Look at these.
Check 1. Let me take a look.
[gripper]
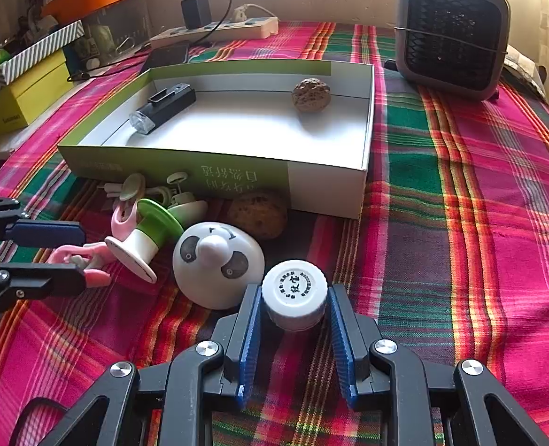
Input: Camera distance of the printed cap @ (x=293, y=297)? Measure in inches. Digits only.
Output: 4.4
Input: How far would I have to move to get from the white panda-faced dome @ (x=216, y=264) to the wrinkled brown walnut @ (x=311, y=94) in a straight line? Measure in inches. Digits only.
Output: 6.1
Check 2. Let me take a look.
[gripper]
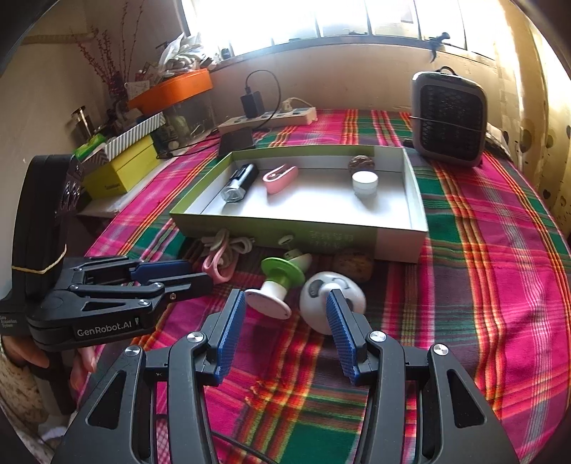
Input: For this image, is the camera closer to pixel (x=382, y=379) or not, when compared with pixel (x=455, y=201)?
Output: yes
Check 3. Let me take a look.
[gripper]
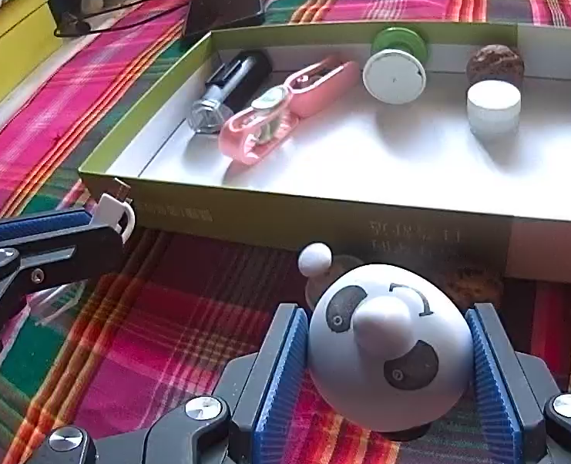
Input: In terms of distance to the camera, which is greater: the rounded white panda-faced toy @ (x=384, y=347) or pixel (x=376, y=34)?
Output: pixel (x=376, y=34)
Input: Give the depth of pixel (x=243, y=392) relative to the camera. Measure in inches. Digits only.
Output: 3.5
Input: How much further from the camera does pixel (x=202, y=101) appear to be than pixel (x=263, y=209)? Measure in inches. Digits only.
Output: 3.1
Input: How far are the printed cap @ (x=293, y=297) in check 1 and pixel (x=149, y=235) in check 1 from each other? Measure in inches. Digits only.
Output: 3.1
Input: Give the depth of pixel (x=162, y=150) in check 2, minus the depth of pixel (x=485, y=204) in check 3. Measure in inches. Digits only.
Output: 14.9
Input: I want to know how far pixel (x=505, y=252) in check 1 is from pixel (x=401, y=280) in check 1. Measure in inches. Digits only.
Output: 2.8
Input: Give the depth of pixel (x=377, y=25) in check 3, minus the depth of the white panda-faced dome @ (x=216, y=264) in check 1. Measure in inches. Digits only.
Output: 5.2
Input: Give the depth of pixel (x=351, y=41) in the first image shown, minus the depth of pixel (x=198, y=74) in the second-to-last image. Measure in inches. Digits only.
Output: -3.9
